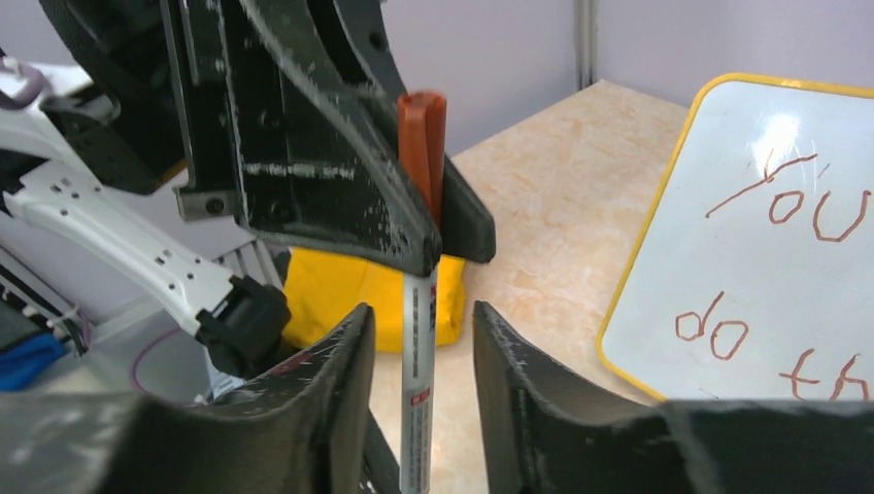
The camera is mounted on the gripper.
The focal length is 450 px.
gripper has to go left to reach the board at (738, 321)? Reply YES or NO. NO.
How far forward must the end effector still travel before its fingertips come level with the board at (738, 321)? Approximately 0.104 m.
